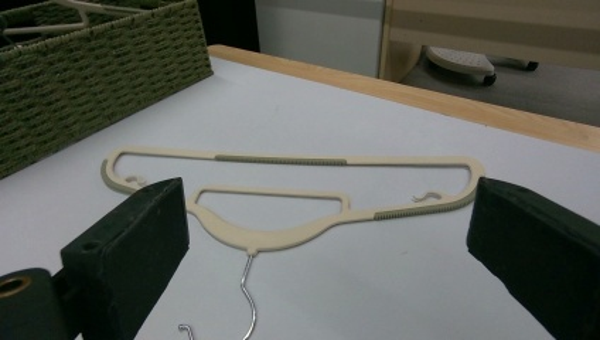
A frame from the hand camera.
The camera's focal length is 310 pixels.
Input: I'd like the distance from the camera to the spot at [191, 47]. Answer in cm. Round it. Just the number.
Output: 48
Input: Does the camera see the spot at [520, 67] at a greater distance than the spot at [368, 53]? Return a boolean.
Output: true
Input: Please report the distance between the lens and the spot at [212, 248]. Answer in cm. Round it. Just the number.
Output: 26
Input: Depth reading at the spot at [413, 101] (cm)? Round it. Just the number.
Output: 46
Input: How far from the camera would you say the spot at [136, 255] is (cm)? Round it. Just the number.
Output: 7
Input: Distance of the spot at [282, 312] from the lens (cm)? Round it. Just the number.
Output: 22
